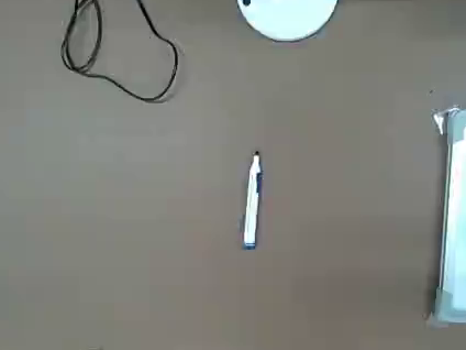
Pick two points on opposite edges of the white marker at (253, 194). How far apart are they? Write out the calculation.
True size ≈ 13.5 cm
Edges: (248, 248), (257, 152)
Size in the image = √((257 − 248)² + (248 − 152)²) = 96 px
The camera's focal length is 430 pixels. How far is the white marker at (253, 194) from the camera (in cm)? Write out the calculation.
Distance = focal length × true size / size in the image = 430 × 13.5 / 96 = 60.5 cm
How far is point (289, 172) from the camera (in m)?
0.60
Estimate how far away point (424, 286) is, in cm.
61.1
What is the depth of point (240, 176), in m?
0.60
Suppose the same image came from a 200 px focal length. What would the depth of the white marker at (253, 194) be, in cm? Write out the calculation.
Distance = focal length × true size / size in the image = 200 × 13.5 / 96 = 28.1 cm
